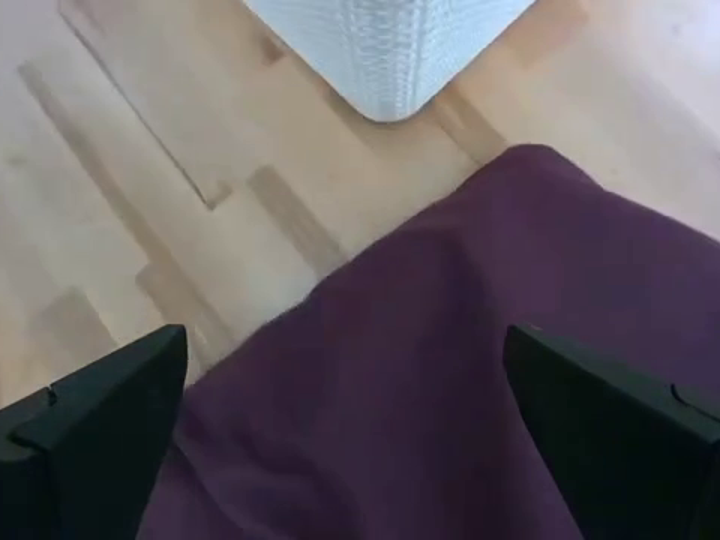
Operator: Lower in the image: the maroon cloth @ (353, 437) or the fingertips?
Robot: The maroon cloth @ (353, 437).
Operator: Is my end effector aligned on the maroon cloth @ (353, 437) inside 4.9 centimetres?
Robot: No.
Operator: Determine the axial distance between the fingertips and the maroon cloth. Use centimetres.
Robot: Roughly 7.2 centimetres.
